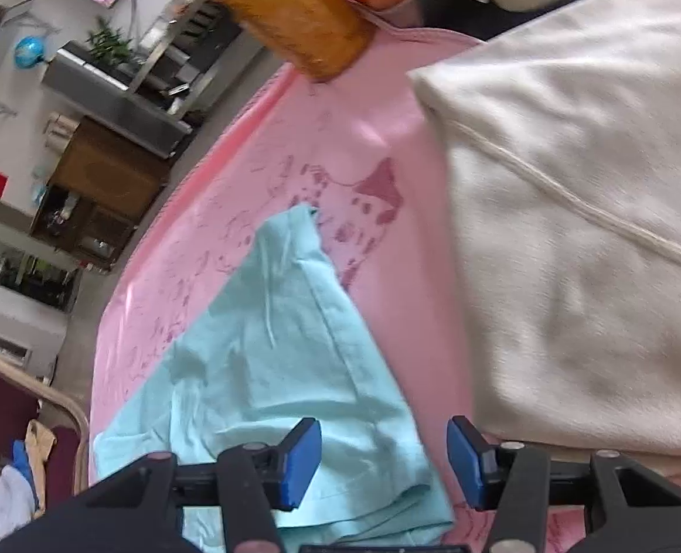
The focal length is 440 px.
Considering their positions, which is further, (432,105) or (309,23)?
(309,23)

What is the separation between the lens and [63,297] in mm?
3362

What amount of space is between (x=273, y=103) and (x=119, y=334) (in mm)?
364

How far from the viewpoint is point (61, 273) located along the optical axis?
3356 millimetres

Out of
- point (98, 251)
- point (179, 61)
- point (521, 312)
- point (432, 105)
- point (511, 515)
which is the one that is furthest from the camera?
point (98, 251)

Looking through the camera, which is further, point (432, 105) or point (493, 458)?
point (432, 105)

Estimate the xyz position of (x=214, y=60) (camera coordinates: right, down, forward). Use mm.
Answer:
(-660, -1108, 1977)

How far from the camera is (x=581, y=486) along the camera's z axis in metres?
0.07

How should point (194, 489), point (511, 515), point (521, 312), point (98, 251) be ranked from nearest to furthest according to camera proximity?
point (511, 515), point (194, 489), point (521, 312), point (98, 251)

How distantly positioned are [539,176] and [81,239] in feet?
8.71

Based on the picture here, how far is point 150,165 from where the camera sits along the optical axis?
2.14 meters

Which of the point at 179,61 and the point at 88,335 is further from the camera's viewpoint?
the point at 88,335

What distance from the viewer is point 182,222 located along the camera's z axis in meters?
0.52

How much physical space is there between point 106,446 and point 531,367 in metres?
0.40

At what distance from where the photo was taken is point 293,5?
333 mm

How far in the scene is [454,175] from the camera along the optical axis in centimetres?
18.2

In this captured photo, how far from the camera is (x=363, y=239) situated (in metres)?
0.26

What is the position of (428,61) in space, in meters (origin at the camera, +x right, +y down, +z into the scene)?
(0.060, -0.161, 0.291)

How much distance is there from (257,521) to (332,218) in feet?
0.81

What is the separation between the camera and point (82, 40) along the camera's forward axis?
1.75 m

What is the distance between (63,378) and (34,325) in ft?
1.90

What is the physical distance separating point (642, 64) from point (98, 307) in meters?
2.89

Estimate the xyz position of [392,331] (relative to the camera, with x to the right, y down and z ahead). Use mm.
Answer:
(26, 27, 216)
